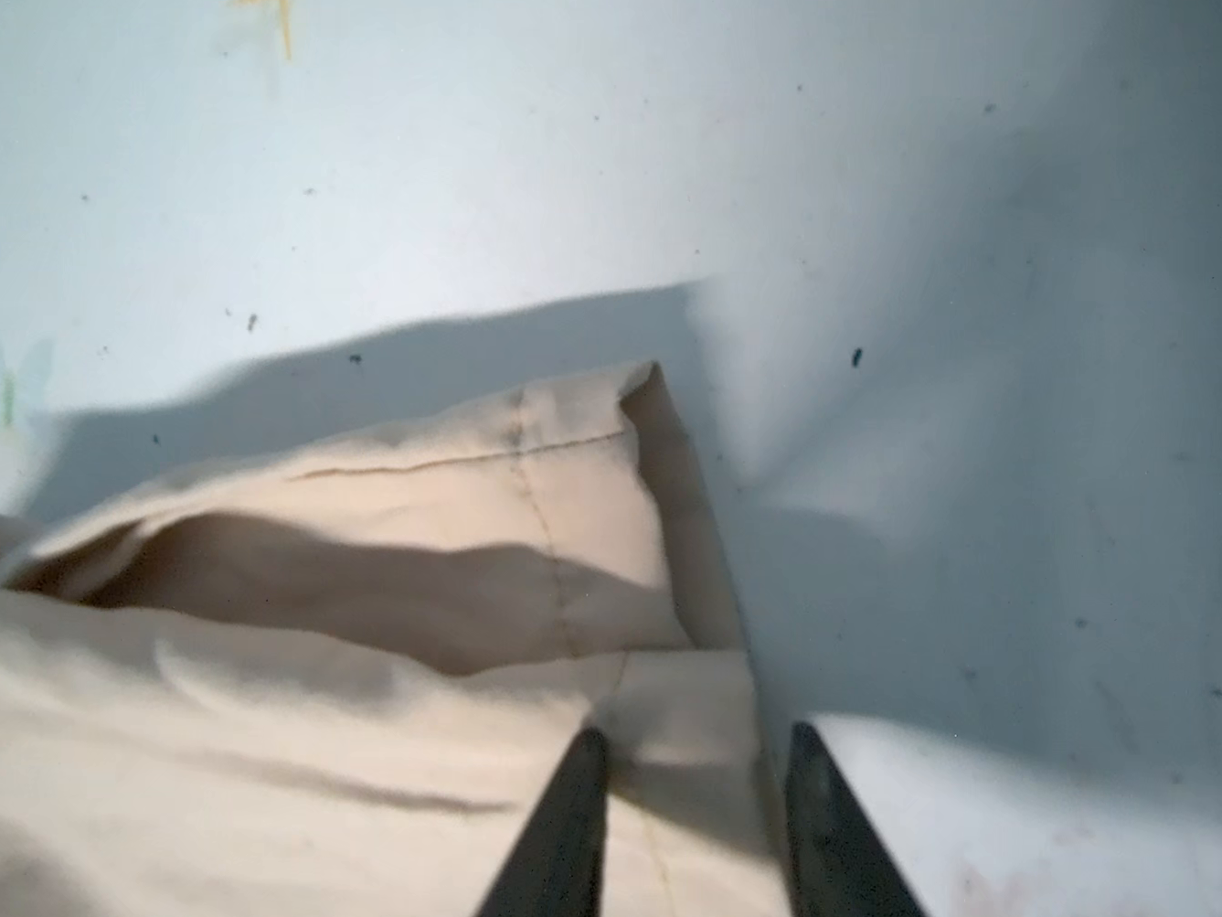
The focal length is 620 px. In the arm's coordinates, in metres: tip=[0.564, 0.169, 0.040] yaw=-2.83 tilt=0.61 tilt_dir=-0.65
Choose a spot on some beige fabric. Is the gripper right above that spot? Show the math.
Beige fabric: at (236, 703)
Where the gripper would land: (679, 754)
Gap right in the image ≈ -0.087 m
Gap up in the image ≈ -0.002 m
Image right, in the arm's axes = (cos(yaw), sin(yaw)) = (cos(-2.83), sin(-2.83)) = (-0.952, -0.307)
Image up, in the arm's axes = (-sin(yaw), cos(yaw)) = (0.307, -0.952)
Move = gap right * image right + gap up * image up = -0.087 * (-0.952, -0.307) + (-0.002) * (0.307, -0.952) = (0.082, 0.029) m
Goal = tip + move = (0.564, 0.169) + (0.082, 0.029) = (0.646, 0.198) m
Distance to move = sqrt(0.082^2 + 0.029^2) = 0.087 m
Lined up (within 0.02 m)? 0.087 >= 0.02, so no
